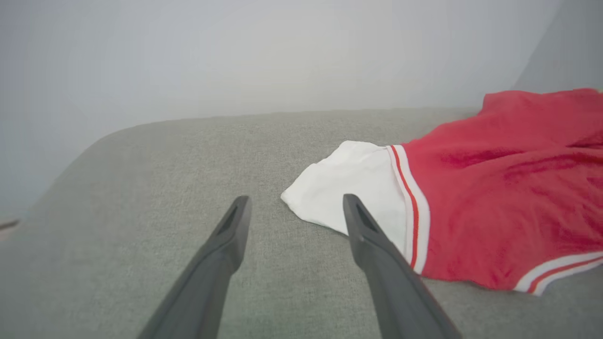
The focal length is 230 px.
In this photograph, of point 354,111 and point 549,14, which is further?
point 549,14

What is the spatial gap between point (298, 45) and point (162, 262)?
1.576 feet

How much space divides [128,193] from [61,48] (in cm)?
42.6

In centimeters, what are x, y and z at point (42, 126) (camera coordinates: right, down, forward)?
(-61.3, -12.8, 51.5)

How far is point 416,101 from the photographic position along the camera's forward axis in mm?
630

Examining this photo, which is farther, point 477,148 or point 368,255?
point 477,148

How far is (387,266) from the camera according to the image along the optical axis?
2.69 inches

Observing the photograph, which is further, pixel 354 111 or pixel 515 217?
pixel 354 111

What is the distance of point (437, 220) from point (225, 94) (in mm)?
506

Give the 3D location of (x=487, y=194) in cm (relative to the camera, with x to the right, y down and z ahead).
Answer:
(17.4, 1.3, 21.1)

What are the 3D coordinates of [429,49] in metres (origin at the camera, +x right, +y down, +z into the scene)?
(0.306, -0.313, 0.541)

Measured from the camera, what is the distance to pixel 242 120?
0.373m

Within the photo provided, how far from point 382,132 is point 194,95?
428mm

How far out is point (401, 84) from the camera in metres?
0.588

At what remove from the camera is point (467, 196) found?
20.7 cm

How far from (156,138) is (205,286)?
1.124 feet

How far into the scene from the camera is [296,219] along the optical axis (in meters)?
0.216

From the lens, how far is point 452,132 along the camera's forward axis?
282 mm

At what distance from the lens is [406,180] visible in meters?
0.229

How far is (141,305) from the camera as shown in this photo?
0.166 metres

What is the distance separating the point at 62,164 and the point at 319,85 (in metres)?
0.702

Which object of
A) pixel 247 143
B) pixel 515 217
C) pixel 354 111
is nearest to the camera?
pixel 515 217

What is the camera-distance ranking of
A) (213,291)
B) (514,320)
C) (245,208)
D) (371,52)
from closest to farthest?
(213,291) < (245,208) < (514,320) < (371,52)
